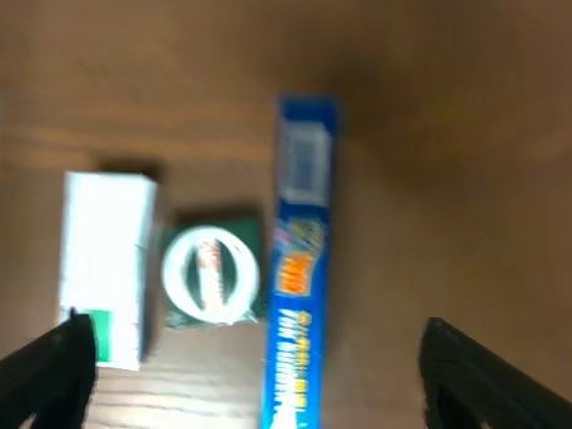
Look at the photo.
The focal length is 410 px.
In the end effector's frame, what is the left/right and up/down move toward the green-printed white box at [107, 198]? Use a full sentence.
In the end effector's frame, pointing the fingers straight at the green-printed white box at [107, 198] calls for a shift of 9.6 centimeters left and 3.6 centimeters down.

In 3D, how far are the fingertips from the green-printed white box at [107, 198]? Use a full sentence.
The Euclidean distance from the gripper fingertips to the green-printed white box at [107, 198] is 19.3 centimeters.

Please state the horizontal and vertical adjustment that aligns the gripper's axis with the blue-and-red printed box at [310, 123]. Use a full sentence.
Aligning the claw with the blue-and-red printed box at [310, 123] in the end effector's frame takes 2.2 centimeters right and 2.6 centimeters up.

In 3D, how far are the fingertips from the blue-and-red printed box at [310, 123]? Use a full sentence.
The Euclidean distance from the gripper fingertips to the blue-and-red printed box at [310, 123] is 11.2 centimeters.

